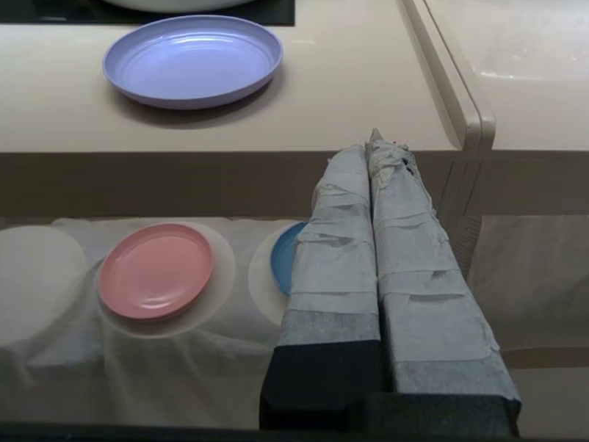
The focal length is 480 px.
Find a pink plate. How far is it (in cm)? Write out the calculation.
Location: (156, 271)
Opposite edges: (99, 283), (214, 260)
Span in pixels = sqrt((214 - 99)^2 + (283 - 260)^2) = 117 px
True span: about 19.6 cm
Depth = focal length * true span / span in pixels = 480 * 19.6 / 117 = 80.4 cm
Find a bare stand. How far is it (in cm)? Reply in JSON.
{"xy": [3, 285], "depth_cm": 80.7}
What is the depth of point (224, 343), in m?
0.766
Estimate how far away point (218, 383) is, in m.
0.781
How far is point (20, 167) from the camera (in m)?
0.446
